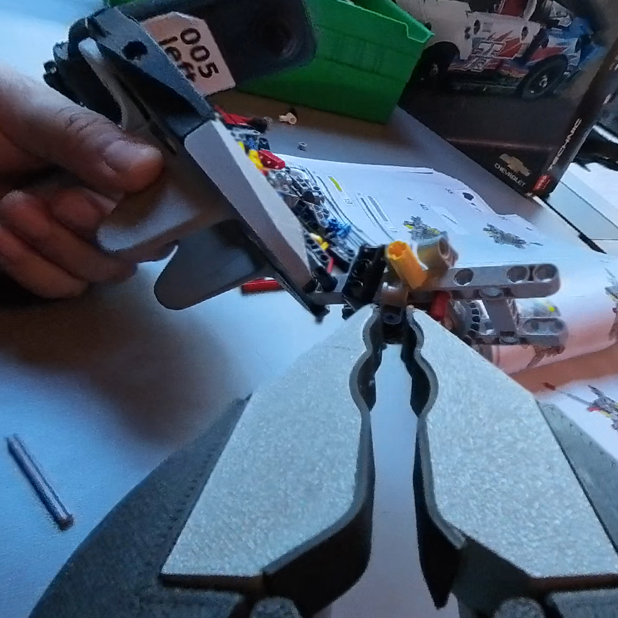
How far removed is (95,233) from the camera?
211 mm

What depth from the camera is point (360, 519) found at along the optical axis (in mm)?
70

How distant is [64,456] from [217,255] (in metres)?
0.09

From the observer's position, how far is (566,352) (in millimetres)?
269

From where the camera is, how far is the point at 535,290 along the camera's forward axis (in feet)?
0.45

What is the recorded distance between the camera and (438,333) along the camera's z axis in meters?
0.12

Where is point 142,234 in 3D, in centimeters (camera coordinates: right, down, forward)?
(-5.4, -2.4, 18.1)

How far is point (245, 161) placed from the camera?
177 mm

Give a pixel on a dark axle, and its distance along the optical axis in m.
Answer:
[40, 483], 0.171 m

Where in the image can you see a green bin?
(325, 49)

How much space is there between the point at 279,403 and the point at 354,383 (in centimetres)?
1.6

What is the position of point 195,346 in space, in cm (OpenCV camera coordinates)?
(-5.1, 2.0, 24.1)

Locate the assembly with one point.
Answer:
(496, 281)

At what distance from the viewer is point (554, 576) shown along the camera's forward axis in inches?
2.19

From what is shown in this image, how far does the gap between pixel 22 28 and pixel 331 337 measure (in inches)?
19.37

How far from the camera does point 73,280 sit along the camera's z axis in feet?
0.76
